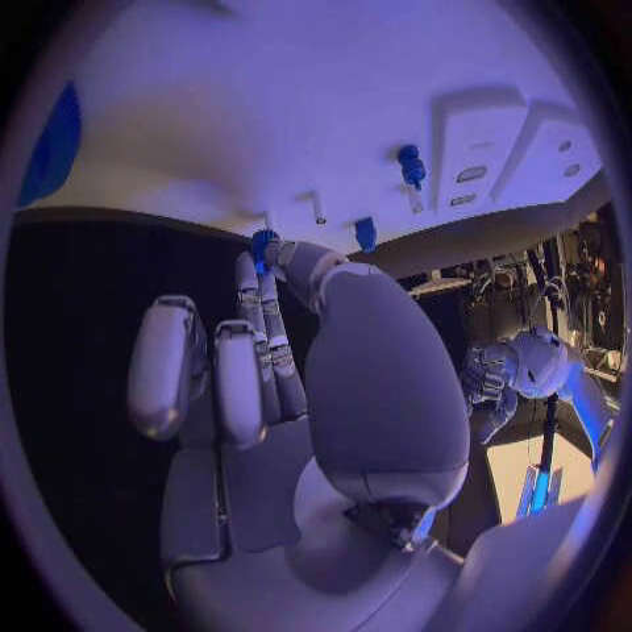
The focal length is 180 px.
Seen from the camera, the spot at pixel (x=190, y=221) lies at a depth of 10 cm.
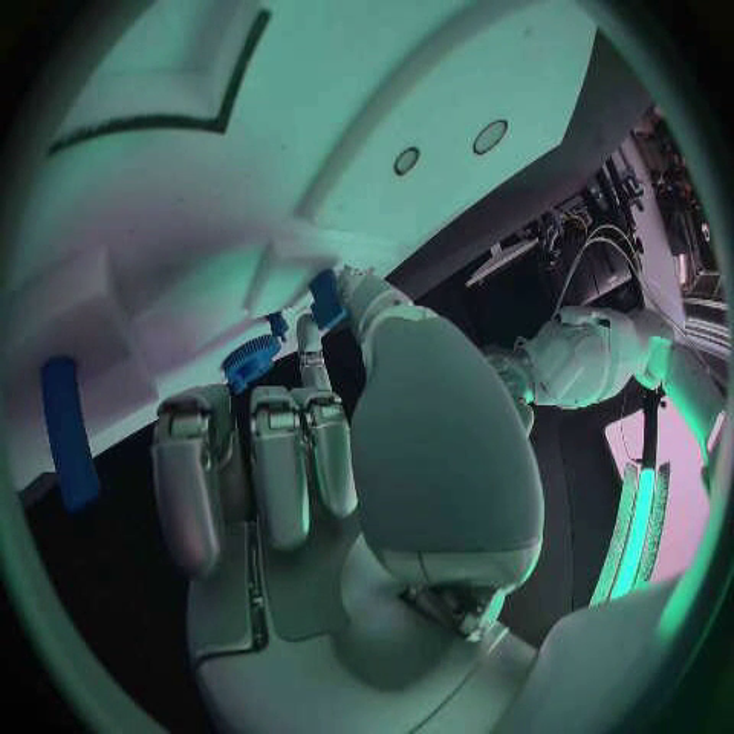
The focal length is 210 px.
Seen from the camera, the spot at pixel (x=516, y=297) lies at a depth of 173 cm.
